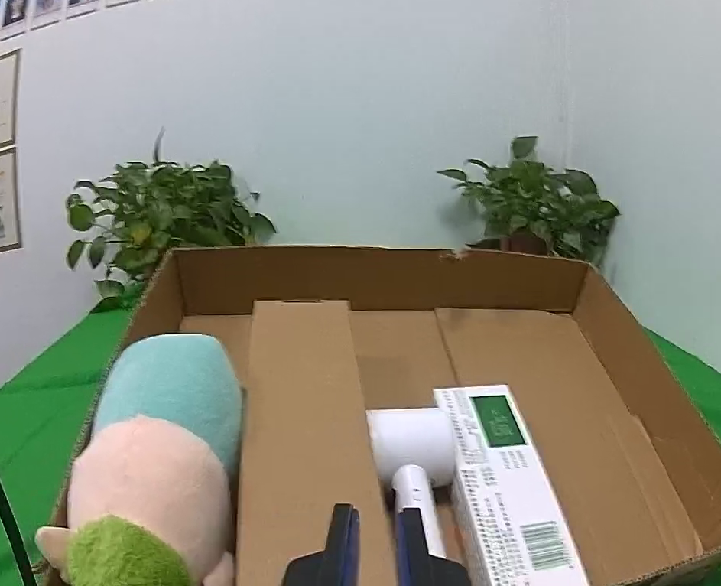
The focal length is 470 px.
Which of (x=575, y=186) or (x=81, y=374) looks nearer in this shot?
(x=81, y=374)

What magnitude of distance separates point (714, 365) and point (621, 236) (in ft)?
1.35

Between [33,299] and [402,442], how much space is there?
4.684ft

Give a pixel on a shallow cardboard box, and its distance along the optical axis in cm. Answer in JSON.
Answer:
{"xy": [671, 392], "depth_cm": 31.7}

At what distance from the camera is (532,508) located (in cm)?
23.4

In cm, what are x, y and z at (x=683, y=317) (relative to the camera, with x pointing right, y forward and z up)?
(62.4, 75.5, -1.5)

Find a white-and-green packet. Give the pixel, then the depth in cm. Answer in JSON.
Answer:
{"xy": [510, 493], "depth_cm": 24.3}

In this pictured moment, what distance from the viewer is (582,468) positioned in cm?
30.5

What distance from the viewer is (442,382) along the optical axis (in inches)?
14.93

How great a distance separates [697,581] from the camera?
0.21 metres

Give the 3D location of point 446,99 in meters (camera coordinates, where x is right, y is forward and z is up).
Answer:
(0.220, 1.176, 0.531)

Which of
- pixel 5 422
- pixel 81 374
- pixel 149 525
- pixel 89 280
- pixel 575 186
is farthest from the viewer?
pixel 89 280

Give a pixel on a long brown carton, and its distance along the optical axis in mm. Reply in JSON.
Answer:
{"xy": [300, 446], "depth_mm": 235}

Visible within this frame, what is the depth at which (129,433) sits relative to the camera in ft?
0.64

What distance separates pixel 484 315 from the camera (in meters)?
0.46

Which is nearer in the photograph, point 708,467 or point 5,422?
point 708,467

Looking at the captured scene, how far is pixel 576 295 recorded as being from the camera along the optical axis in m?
0.47

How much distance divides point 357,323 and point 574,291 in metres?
0.24

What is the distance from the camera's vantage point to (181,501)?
0.18 metres

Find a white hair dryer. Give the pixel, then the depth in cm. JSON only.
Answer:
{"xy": [411, 446], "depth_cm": 25.8}

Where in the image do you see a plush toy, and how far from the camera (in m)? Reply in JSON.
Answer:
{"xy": [159, 470], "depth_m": 0.183}

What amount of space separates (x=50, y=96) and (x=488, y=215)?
4.400ft
